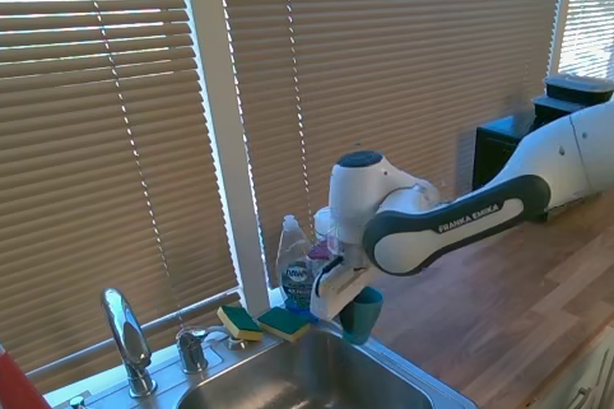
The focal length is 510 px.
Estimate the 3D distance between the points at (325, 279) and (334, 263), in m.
0.03
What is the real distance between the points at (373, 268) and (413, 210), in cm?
23.8
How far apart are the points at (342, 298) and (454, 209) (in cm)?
27.7
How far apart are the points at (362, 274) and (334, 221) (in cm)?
13.0
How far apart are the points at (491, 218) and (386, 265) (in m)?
0.16
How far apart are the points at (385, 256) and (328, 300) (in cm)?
15.8
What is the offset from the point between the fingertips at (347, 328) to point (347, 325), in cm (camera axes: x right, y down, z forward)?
0.1, -0.7, -1.8
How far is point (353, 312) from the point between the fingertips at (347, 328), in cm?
4.7
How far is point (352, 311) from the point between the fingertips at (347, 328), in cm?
5.4
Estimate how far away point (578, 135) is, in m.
0.65
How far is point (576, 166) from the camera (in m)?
0.66
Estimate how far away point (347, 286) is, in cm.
85.9
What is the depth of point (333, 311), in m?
0.85
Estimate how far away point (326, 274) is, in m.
0.81
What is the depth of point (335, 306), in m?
0.85
